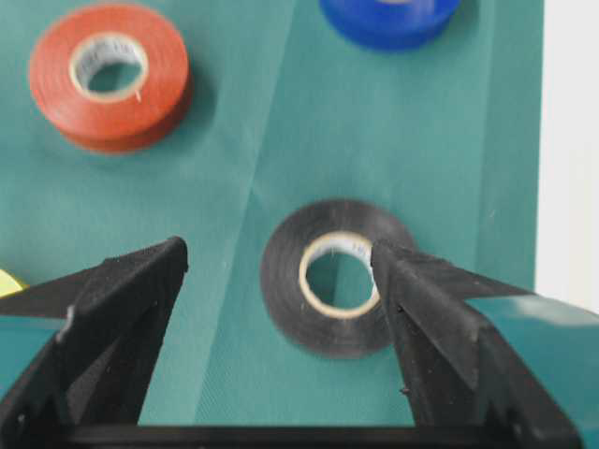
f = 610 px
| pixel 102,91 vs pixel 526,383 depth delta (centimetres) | 22.4 |
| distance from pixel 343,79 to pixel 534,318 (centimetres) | 23.6 |
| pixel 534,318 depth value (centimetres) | 9.2 |
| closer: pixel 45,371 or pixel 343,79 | pixel 45,371 |
